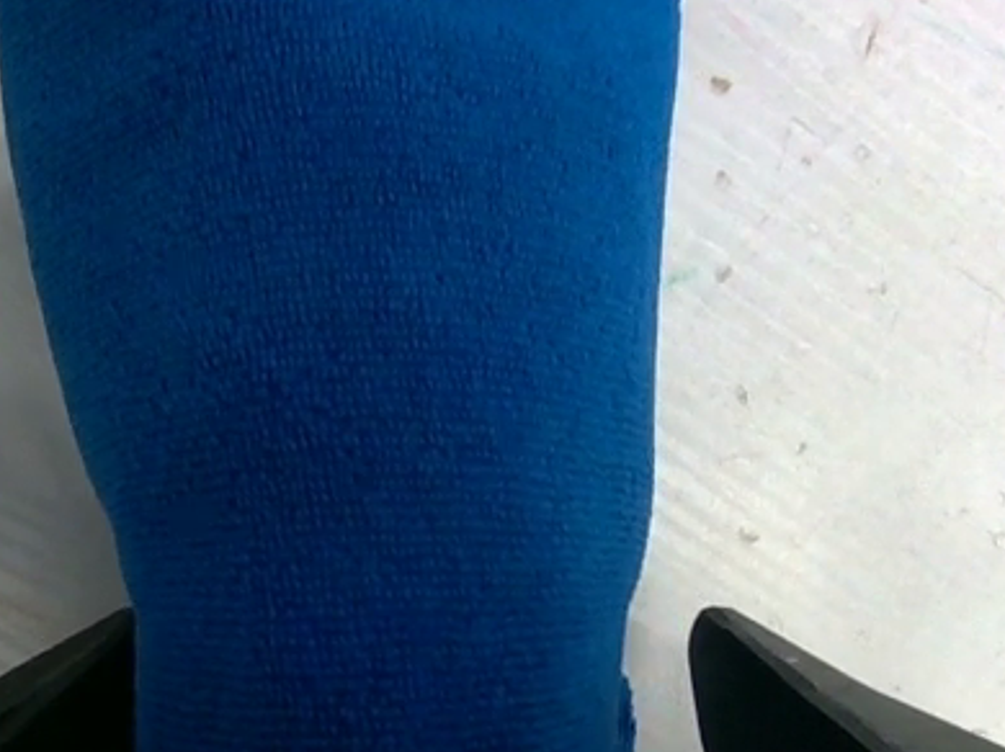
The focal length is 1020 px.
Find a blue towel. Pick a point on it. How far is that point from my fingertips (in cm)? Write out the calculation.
Where the fingertips would meet: at (426, 635), depth: about 14.9 cm
Blue towel: at (338, 124), depth: about 9.3 cm
Ahead = object depth - fingertip depth = 9.3 - 14.9 = -5.6 cm
Right of the fingertips: about -0.7 cm
Down from the fingertips: about -5.4 cm
Distance = sqrt(ahead^2 + right^2 + down^2) = sqrt((-5.6)^2 + (-0.7)^2 + (-5.4)^2) = 7.8 cm
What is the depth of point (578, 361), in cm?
10.2
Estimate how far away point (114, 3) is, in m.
0.10
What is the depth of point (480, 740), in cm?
9.3
